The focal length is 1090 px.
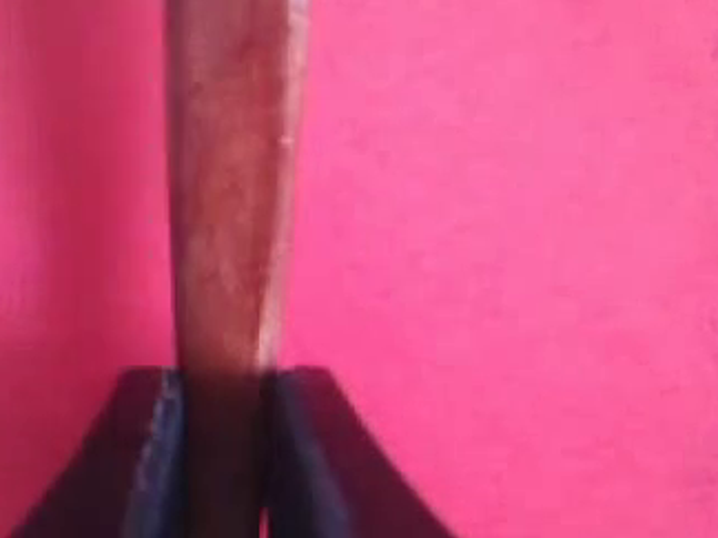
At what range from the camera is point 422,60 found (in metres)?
0.127

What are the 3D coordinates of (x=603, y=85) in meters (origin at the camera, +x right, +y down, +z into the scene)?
(0.028, -0.021, 0.129)

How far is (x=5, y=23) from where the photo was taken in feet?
0.398

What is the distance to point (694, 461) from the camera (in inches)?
5.60

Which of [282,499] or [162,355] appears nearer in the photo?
[282,499]

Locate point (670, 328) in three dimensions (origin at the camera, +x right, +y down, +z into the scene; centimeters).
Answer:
(3.6, 0.7, 13.8)

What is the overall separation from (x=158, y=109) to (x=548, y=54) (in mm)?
46

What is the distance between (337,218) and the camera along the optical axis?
0.428 ft

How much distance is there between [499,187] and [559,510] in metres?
0.041

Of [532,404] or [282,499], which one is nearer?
[282,499]

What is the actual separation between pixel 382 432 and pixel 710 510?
41 mm

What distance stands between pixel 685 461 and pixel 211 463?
0.203 feet

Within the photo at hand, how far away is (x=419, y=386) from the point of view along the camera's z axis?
5.39 inches

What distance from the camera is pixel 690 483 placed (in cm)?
14.3

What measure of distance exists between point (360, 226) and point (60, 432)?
0.147ft

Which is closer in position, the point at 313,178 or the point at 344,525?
the point at 344,525

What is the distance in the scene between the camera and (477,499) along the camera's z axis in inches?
5.55

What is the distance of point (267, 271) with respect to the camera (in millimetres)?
103

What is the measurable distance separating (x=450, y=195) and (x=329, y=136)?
0.053ft

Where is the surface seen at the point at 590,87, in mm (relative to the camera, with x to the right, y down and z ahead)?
(27, -21, 129)

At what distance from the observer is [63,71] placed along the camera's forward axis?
0.123m
